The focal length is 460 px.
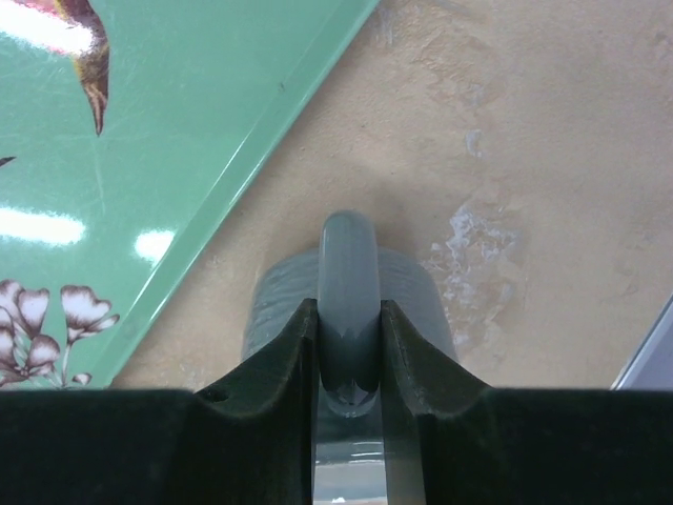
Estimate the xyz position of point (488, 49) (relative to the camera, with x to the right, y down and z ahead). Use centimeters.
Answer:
(7.1, -9.5, 21.2)

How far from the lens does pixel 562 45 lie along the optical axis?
8.47 inches

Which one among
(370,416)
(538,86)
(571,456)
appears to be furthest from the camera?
(538,86)

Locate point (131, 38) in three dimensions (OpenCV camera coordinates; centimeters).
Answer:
(-8.4, -8.8, 19.2)

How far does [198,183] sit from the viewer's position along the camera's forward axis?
0.713 feet

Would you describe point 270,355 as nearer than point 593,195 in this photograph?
Yes

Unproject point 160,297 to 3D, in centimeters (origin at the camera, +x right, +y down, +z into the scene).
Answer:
(-8.7, 2.2, 22.9)

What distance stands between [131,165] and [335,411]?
15.2 cm

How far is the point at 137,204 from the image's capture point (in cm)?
21.8

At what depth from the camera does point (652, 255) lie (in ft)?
0.871

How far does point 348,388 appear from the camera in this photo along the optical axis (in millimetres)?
121

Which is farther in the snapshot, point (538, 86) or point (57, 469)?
point (538, 86)

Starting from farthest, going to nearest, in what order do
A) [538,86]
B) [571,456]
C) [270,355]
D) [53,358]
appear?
[53,358], [538,86], [270,355], [571,456]

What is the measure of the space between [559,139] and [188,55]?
7.24 inches

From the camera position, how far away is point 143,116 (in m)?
0.203

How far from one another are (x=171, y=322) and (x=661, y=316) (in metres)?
0.302

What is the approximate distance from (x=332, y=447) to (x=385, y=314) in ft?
0.126

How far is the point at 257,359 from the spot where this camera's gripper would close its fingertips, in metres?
0.059

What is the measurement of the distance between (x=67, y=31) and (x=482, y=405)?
0.218m

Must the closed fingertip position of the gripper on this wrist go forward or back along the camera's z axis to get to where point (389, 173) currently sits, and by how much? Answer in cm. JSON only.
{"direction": "forward", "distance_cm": 8.0}

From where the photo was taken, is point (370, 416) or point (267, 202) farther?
point (267, 202)

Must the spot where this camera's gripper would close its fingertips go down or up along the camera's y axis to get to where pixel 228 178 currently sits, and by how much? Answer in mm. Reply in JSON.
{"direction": "up", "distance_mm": 52}

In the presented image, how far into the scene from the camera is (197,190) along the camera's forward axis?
0.717 ft

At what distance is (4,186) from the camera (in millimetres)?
208

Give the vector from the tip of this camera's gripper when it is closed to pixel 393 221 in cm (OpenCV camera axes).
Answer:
(2.5, -3.4, 9.0)

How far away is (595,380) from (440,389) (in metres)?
0.281

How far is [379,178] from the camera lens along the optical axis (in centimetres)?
23.0
